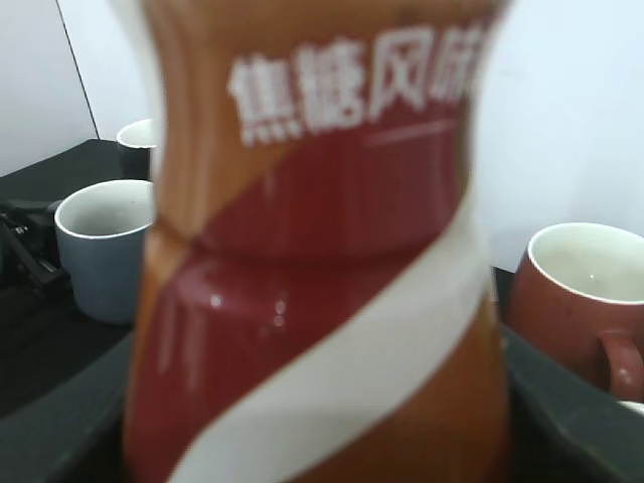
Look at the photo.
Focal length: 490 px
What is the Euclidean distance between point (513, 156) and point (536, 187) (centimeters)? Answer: 3.2 cm
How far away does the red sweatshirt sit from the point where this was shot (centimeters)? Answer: can't see any red sweatshirt
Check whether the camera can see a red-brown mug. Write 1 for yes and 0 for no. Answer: 1
